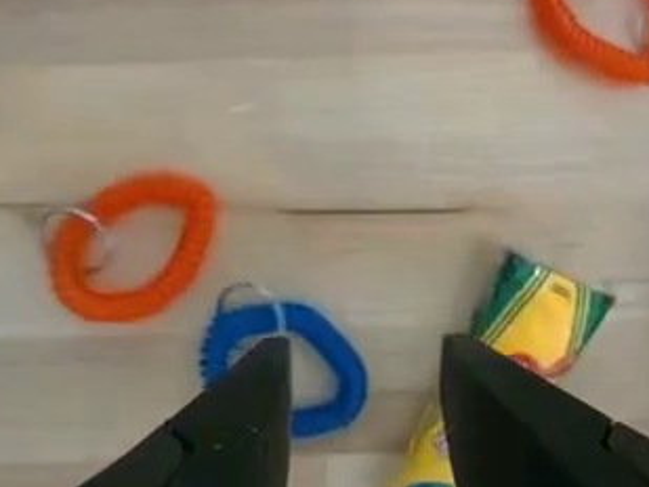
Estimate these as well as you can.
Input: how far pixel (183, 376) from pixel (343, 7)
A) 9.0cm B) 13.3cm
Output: B) 13.3cm
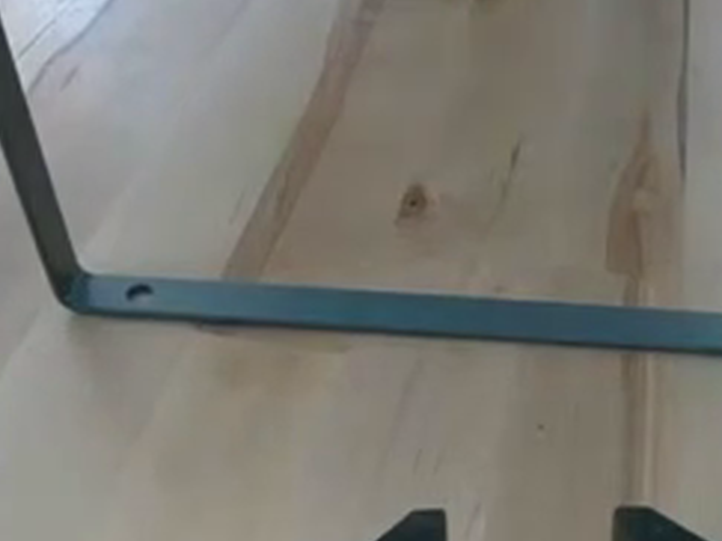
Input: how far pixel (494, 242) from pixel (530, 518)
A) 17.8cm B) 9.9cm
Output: B) 9.9cm
